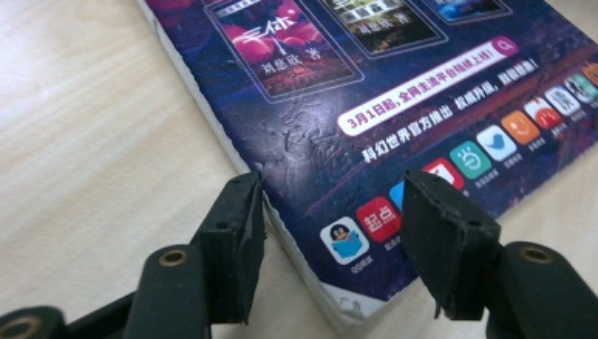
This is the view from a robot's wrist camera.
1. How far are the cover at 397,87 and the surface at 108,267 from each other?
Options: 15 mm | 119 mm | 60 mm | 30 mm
119 mm
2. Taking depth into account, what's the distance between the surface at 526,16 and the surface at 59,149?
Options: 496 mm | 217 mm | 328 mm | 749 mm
217 mm
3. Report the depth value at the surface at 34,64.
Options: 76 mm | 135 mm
135 mm
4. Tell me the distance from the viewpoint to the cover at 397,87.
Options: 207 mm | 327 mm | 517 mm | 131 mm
131 mm
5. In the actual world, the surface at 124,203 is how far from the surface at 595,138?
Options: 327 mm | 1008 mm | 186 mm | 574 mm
186 mm
